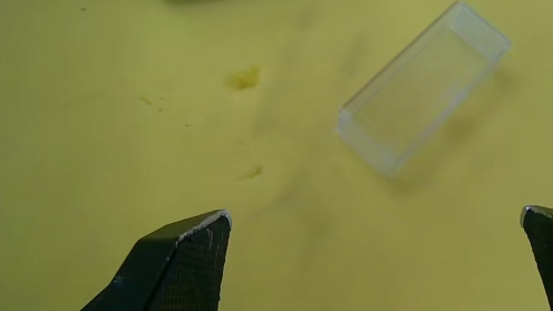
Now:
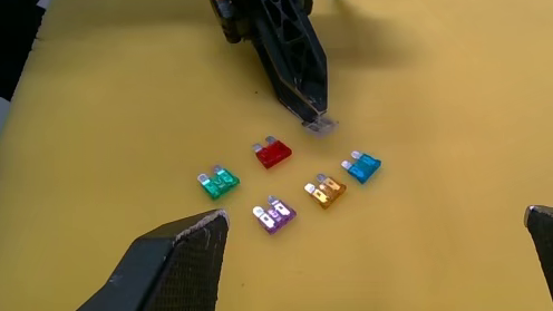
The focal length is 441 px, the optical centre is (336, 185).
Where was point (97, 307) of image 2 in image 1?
on the gripper
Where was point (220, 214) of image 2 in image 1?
on the gripper
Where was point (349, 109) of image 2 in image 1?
out of view
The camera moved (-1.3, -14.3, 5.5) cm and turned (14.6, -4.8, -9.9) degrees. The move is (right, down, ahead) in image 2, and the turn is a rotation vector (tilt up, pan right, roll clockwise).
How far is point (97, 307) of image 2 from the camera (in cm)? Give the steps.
In image 1: it moves with the camera, so can't triangulate
Depth by eye ≈ 6.2 cm
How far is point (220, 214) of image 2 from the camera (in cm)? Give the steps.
In image 1: it moves with the camera, so can't triangulate
Depth by eye ≈ 10.4 cm
